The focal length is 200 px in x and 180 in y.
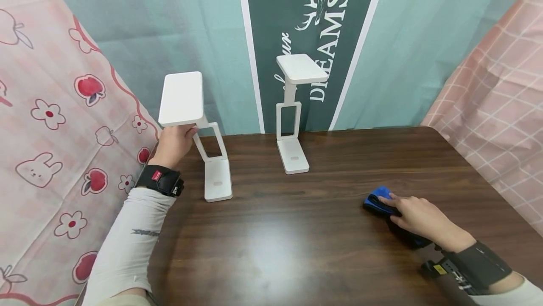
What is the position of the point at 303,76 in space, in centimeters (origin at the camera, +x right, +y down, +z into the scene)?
(6.7, -15.6, 35.6)

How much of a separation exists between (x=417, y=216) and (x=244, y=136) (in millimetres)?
549

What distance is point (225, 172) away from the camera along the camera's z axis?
1.873ft

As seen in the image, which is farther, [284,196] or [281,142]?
[281,142]

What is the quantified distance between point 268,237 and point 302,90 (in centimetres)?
43.0

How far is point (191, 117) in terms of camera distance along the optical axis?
32.9 centimetres

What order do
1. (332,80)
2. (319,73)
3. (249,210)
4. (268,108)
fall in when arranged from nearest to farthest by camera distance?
(319,73)
(249,210)
(332,80)
(268,108)

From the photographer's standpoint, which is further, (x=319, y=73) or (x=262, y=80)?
(x=262, y=80)

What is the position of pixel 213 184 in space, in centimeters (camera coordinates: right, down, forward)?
(-14.9, 9.5, 54.2)

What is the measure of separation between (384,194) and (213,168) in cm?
47.2

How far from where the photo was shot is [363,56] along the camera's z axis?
0.497m

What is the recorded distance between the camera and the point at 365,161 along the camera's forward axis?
2.018 ft

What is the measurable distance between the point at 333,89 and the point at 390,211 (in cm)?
39.1

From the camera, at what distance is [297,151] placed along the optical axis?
61.9 cm

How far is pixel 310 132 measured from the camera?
0.719 metres

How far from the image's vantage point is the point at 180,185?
43.5 centimetres

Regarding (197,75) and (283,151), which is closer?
(197,75)

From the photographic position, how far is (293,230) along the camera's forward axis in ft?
1.537

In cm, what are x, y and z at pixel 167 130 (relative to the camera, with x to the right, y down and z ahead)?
(-22.2, -5.7, 43.3)

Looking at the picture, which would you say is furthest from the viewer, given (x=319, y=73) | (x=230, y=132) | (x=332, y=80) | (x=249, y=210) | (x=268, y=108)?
(x=230, y=132)

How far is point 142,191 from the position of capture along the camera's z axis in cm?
36.1

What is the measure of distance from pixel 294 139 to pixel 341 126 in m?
0.197

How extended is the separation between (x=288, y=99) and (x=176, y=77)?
0.284m
